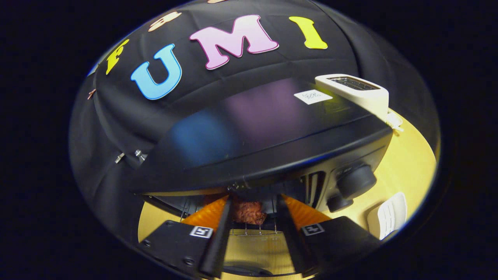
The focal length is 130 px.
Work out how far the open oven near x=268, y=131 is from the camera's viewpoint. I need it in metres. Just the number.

0.097

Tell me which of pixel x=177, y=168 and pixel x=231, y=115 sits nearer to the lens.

pixel x=177, y=168

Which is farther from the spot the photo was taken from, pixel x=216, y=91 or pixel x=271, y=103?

pixel x=216, y=91

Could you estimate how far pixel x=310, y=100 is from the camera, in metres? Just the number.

0.112

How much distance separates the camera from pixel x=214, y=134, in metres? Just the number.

0.127

